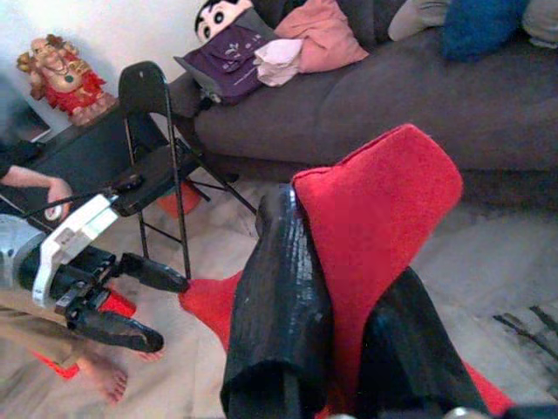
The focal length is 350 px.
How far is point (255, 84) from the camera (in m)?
1.059
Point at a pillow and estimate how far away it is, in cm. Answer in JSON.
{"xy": [479, 25], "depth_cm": 62.7}
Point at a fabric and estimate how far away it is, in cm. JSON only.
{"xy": [318, 22], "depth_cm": 94.7}
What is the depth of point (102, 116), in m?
1.389
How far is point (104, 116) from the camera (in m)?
1.378
